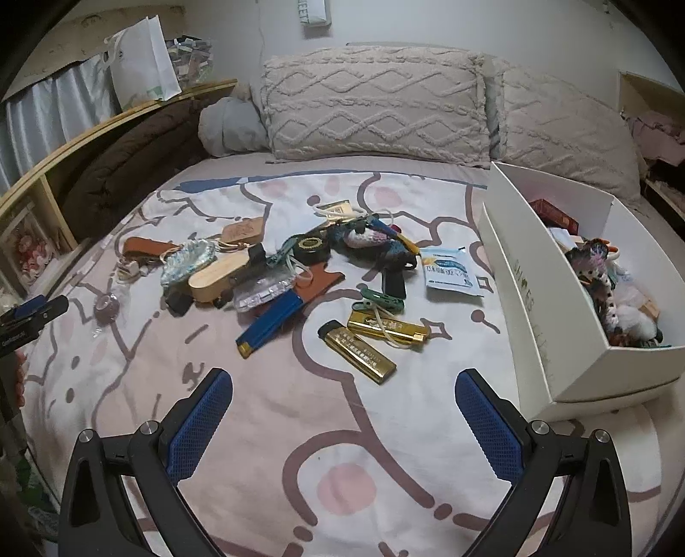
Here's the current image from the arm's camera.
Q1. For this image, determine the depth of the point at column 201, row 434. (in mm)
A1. Along the camera's viewing axis, the point at column 201, row 434 is 74 mm out.

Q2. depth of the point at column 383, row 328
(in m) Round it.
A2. From the viewpoint of this photo, the point at column 383, row 328 is 0.24 m away.

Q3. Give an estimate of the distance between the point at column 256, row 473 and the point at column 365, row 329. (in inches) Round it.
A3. The Euclidean distance from the point at column 256, row 473 to the point at column 365, row 329 measures 6 in.

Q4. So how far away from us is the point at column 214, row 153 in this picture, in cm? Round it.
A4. The point at column 214, row 153 sits 78 cm from the camera.

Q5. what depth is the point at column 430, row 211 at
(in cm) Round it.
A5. The point at column 430, row 211 lies at roughly 39 cm from the camera.

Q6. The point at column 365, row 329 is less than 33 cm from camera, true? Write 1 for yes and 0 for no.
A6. 1

